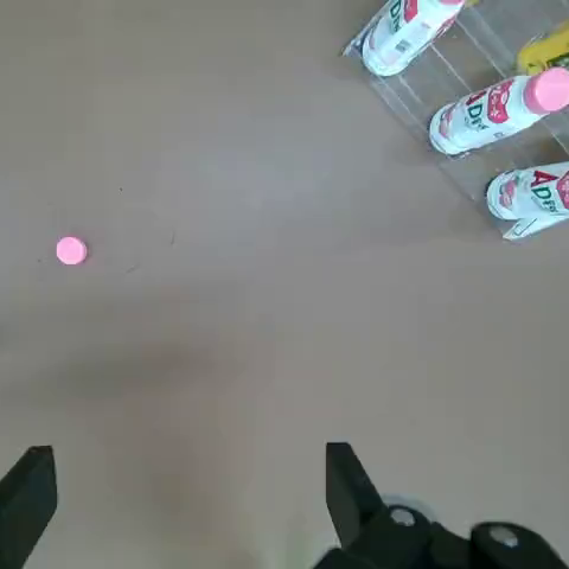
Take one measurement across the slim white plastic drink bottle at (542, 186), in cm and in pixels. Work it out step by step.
Physical size ≈ 5.9 cm
Endpoints: (541, 166), (544, 216)
Size in pixels = √((544 - 541)² + (216 - 166)²) = 50 px
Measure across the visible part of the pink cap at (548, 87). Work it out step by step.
Physical size ≈ 3.8 cm
Endpoints: (542, 74), (559, 109)
Size in pixels = √((559 - 542)² + (109 - 74)²) = 39 px
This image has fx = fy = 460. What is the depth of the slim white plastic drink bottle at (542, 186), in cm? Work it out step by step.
Depth = focal length · physical size / size in pixels = 460 · 5.9 / 50 = 54.3 cm
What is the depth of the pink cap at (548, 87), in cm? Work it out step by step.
Depth = focal length · physical size / size in pixels = 460 · 3.8 / 39 = 44.8 cm
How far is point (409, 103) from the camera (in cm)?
61.4
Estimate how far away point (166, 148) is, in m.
0.626
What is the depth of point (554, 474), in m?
0.687
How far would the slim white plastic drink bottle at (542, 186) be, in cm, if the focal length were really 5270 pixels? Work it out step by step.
Depth = focal length · physical size / size in pixels = 5270 · 5.9 / 50 = 621.9 cm
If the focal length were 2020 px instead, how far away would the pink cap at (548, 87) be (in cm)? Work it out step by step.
Depth = focal length · physical size / size in pixels = 2020 · 3.8 / 39 = 196.8 cm
